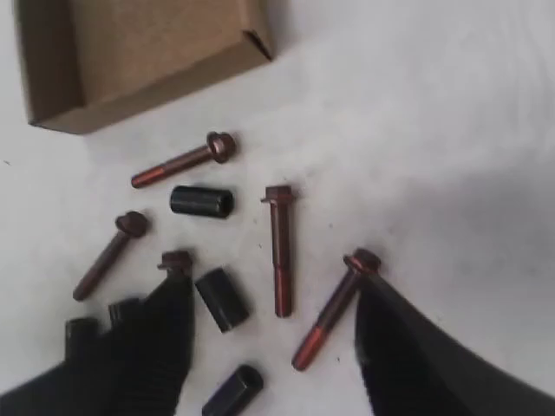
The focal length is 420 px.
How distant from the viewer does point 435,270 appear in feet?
0.69

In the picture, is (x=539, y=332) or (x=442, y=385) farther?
(x=539, y=332)

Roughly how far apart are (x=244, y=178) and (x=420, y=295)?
11.4cm

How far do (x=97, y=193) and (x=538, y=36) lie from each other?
269 millimetres

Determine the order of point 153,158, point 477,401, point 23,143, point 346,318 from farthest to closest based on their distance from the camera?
1. point 23,143
2. point 153,158
3. point 346,318
4. point 477,401

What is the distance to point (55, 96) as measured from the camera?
0.28 metres

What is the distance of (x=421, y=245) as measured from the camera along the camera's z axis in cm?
21.4

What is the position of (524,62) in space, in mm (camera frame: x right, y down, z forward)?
(117, -60, 205)

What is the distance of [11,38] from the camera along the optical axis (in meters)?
0.33

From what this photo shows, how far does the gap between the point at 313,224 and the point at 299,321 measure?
2.09 inches

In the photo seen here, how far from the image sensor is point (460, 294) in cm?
20.6

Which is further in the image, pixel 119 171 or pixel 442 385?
pixel 119 171

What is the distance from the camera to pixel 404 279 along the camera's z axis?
8.47 inches

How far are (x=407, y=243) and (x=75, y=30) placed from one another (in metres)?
0.27

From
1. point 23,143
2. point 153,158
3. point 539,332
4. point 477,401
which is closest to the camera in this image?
point 477,401

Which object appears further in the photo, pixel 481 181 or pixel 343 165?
pixel 343 165

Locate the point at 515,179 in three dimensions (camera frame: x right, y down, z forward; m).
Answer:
(0.111, -0.004, 0.202)

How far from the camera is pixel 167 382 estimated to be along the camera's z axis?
95mm

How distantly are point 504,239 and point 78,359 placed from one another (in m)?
0.19

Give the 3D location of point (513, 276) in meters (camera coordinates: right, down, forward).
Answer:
(0.109, 0.041, 0.199)

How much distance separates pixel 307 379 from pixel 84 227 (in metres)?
0.17

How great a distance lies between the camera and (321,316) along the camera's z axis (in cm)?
22.1

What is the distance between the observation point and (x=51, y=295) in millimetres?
291
